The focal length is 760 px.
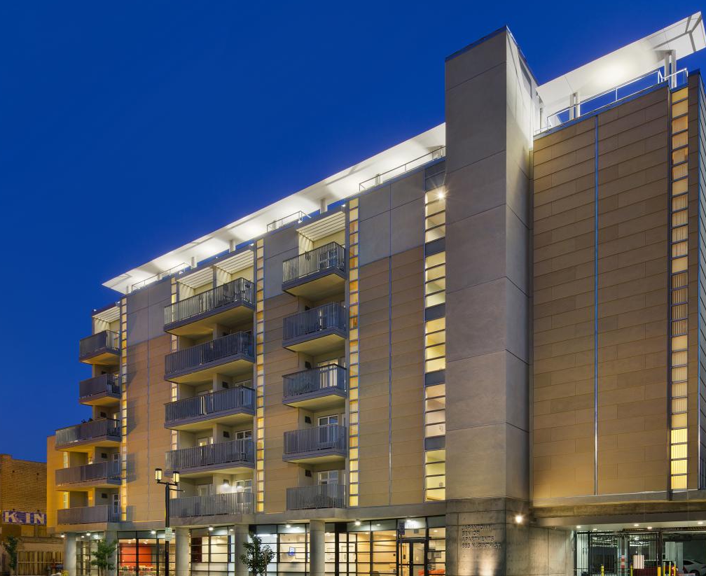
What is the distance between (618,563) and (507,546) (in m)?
9.72

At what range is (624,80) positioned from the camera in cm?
3277

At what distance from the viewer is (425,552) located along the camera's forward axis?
31598mm

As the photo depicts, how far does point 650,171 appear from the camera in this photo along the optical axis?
28993 millimetres

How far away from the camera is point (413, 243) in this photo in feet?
112

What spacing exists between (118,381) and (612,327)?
32.4 metres

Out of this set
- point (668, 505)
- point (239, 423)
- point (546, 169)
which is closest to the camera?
point (668, 505)

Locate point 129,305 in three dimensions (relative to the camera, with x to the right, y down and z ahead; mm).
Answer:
(-14401, 1129, 49735)

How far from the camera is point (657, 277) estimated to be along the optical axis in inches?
1110

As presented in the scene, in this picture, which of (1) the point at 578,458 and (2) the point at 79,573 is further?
(2) the point at 79,573

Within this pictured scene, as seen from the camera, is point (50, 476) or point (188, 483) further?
point (50, 476)

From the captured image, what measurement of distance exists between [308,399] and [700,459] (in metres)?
16.9

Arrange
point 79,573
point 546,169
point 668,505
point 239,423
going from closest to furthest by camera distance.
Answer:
point 668,505
point 546,169
point 239,423
point 79,573

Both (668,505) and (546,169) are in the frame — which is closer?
(668,505)

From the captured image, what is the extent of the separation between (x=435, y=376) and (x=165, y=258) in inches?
916

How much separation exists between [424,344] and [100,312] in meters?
29.4

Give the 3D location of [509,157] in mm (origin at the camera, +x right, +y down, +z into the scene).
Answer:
(6401, -5356, 31096)

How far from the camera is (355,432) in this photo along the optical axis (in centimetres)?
3452

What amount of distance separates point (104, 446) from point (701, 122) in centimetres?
4061

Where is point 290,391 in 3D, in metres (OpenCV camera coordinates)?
(-3.01, 4.99, 36.91)

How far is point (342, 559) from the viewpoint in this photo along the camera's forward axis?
35395 millimetres

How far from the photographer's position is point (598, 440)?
28.5 m

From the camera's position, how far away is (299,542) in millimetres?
36744
